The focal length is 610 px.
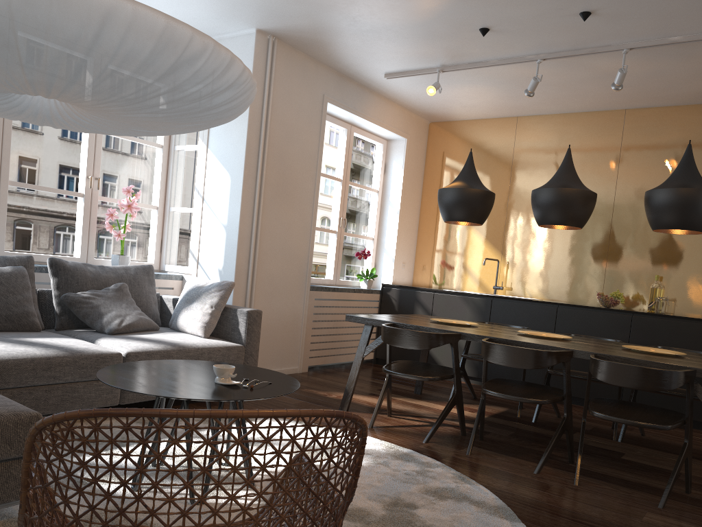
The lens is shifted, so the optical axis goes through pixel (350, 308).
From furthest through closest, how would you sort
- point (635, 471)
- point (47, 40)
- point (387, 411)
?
point (387, 411) > point (635, 471) > point (47, 40)

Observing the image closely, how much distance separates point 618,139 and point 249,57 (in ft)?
11.7

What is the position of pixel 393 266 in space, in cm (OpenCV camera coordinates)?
(48, -47, 676)

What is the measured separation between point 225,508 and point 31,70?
166cm

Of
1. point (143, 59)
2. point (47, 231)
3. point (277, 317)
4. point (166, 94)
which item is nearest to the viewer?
point (143, 59)

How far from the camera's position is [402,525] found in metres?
2.41

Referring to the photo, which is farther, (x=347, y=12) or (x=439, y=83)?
(x=439, y=83)

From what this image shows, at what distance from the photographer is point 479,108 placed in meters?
6.26

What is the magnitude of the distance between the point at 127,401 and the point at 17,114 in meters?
1.76

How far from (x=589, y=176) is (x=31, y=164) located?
1997 inches

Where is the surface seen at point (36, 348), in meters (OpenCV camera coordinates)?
(-1.64, 0.20, 3.16)

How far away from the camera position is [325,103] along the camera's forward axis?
548 centimetres

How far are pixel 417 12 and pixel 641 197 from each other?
295 cm

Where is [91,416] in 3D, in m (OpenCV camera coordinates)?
(-0.45, 0.18, 1.05)

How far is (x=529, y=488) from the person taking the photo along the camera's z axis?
3.02 meters

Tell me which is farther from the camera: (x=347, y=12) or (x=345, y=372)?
(x=345, y=372)

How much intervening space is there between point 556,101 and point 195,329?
4.03 meters

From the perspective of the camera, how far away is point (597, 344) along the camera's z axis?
3.85m

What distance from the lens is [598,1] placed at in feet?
12.3

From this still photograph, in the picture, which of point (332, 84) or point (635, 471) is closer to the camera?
point (635, 471)

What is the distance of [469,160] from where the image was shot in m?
4.36

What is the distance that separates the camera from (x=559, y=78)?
5160mm

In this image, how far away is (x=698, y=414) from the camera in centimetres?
484
